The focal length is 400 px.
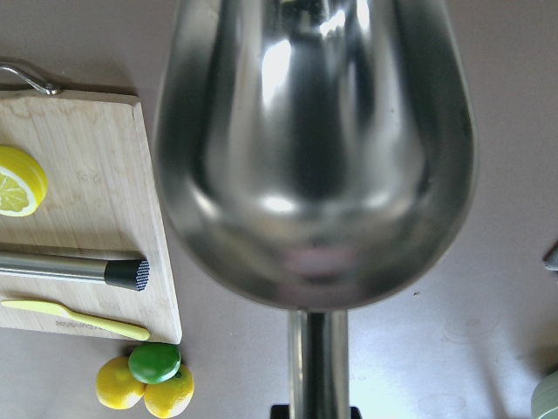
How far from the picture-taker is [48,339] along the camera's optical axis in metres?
0.557

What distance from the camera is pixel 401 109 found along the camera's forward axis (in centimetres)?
11.8

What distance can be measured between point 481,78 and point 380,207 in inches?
9.18

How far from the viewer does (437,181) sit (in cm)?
13.4

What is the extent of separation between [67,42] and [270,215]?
0.267m

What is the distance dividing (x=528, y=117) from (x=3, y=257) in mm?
489

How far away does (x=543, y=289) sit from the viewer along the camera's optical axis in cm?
42.3

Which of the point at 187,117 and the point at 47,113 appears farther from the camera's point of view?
the point at 47,113

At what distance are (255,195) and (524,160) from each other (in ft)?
0.984

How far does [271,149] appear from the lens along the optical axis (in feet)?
0.403

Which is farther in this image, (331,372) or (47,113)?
(47,113)

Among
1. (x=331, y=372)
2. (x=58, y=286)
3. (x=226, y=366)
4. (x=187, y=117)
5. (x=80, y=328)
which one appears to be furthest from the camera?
(x=226, y=366)

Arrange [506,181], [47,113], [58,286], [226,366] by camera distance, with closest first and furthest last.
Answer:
[47,113], [506,181], [58,286], [226,366]

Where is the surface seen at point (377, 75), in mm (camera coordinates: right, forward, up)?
(32, 134, 44)

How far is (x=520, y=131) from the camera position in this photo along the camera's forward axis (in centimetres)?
31.2

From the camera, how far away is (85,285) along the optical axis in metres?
0.446

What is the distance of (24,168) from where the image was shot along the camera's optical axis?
334 mm

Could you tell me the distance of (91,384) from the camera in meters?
0.635

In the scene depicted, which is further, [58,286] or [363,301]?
[58,286]

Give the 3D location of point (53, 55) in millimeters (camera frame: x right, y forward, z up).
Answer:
(-169, 300, 114)

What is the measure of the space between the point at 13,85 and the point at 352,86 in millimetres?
297

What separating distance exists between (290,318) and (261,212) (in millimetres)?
30

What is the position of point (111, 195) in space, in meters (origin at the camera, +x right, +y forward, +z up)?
(-0.152, 0.362, 0.011)
